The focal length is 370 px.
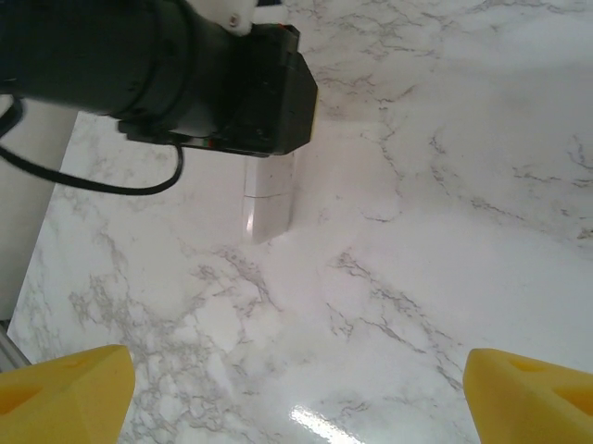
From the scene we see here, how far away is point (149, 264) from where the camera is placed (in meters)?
0.400

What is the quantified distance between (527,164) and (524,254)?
5.4cm

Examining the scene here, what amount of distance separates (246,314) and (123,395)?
0.222 m

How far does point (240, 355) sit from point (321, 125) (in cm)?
20.4

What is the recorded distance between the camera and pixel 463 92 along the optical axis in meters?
0.243

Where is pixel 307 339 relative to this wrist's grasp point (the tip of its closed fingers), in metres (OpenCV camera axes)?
(0.007, 0.049, 0.178)

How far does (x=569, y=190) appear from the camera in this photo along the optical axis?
198 mm

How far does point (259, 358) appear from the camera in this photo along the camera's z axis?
0.956 feet

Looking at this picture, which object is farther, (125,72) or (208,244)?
(208,244)

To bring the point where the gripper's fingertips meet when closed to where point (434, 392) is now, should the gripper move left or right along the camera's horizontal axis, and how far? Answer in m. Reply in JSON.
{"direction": "right", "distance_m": 0.081}

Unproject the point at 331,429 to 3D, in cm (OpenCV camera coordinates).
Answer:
(2.4, 13.9, 24.6)

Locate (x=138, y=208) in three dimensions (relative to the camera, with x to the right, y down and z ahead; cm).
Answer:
(-18.9, -2.0, 43.6)

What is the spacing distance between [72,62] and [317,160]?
20.5 centimetres

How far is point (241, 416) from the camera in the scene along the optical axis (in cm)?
29.0

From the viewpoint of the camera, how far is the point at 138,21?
127 mm

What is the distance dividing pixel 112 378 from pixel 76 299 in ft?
1.529

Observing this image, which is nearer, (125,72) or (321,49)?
(125,72)

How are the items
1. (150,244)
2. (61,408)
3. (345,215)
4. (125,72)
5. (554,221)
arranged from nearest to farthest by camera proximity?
(61,408), (125,72), (554,221), (345,215), (150,244)

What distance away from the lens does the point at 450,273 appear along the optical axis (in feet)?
0.734

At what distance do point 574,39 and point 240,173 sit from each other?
0.263 m

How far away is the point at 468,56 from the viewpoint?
0.807ft

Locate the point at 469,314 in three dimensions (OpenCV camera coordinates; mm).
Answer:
(102, 53, 214)

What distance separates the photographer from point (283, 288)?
0.293 meters

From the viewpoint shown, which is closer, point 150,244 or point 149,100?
point 149,100

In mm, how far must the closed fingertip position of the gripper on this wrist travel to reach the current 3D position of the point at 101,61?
115

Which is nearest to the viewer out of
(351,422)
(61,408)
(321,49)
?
(61,408)

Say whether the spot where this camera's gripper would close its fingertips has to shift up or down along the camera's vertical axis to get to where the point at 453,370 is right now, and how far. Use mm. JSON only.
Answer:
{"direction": "down", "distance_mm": 49}
